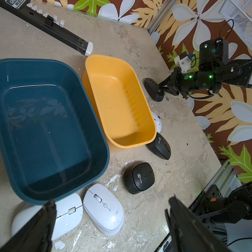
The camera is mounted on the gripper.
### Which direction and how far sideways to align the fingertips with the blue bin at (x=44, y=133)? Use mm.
Left: 146 millimetres

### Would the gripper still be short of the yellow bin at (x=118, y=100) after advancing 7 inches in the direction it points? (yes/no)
Yes

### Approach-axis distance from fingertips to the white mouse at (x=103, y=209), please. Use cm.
11.6 centimetres

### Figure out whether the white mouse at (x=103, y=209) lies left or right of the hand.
Left

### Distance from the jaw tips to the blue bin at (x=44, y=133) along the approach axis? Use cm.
19.6 centimetres

